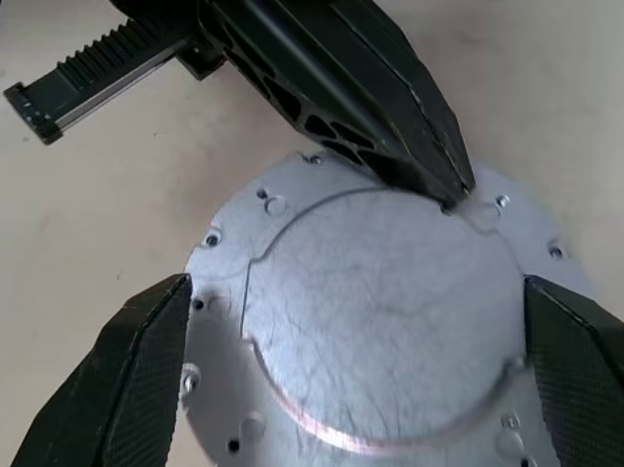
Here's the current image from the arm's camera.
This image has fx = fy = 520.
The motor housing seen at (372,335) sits 4 inches from the camera.
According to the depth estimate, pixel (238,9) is 5 inches from the camera.
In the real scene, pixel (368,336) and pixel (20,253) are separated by 5 inches, point to point.
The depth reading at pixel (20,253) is 6 inches.
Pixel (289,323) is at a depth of 4 inches.
